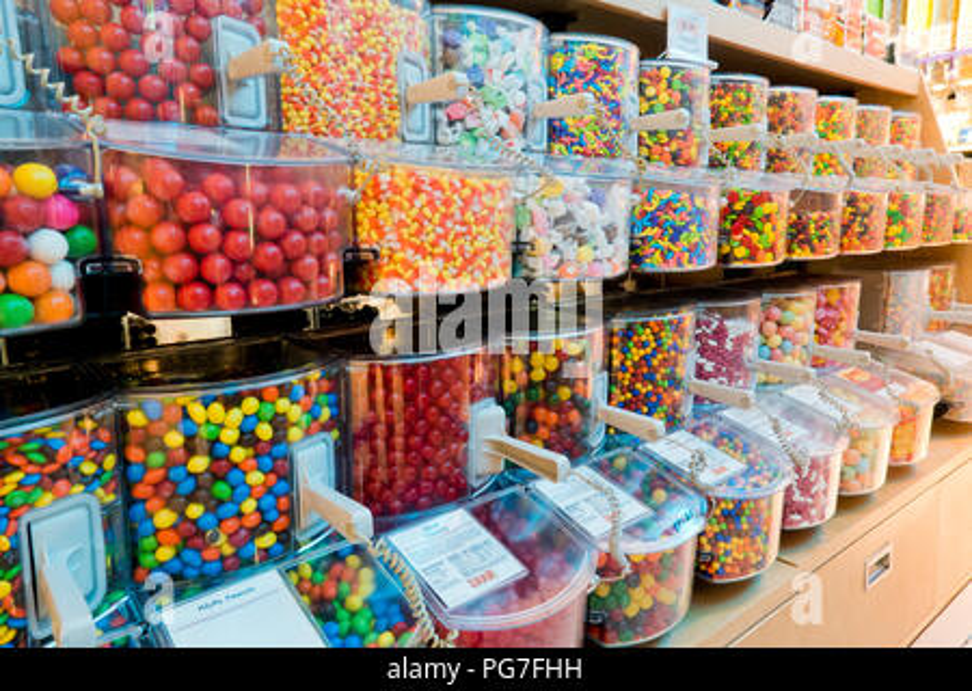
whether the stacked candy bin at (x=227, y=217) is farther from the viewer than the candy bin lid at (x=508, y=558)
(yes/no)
no

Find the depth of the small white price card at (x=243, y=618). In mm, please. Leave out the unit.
803

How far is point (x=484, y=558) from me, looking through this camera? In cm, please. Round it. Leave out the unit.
95

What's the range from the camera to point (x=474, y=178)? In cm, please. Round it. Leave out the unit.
92

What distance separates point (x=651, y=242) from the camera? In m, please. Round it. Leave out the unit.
1.20

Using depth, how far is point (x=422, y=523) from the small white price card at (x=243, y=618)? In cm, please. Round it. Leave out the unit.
24

